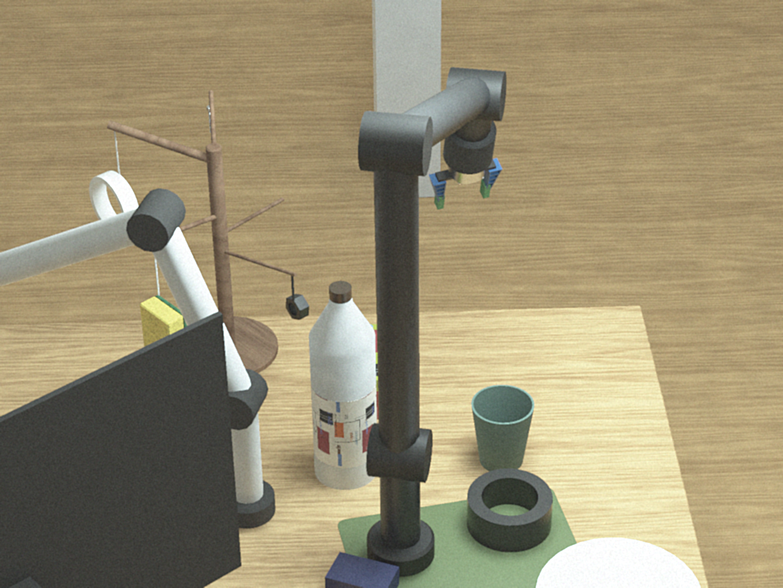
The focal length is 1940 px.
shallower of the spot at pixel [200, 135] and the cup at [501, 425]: the cup at [501, 425]
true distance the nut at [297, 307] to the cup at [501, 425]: 1.1 ft
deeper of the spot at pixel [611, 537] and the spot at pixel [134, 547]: the spot at pixel [611, 537]
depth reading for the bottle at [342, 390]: 8.4 ft
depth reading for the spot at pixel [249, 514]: 8.5 ft
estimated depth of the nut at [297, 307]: 8.9 ft
